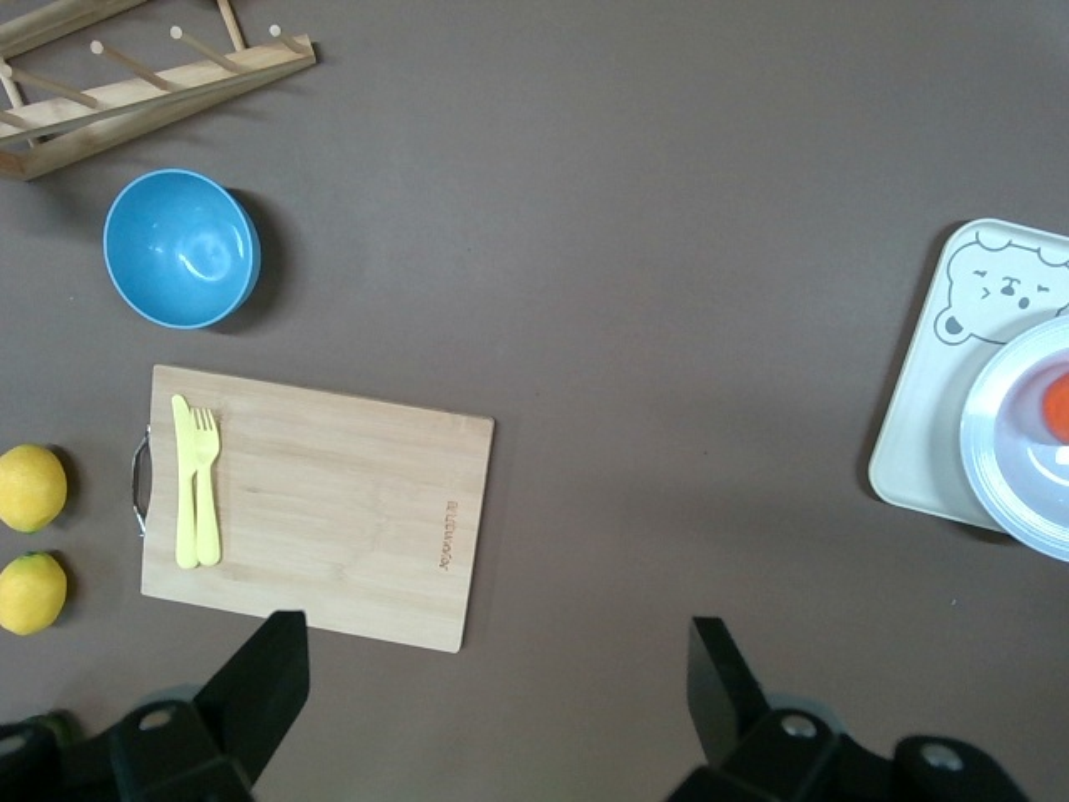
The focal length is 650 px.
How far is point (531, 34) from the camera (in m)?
0.56
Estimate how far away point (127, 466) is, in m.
0.64
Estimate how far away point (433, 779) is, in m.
0.67
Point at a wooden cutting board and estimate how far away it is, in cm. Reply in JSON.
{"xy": [336, 503], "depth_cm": 62.5}
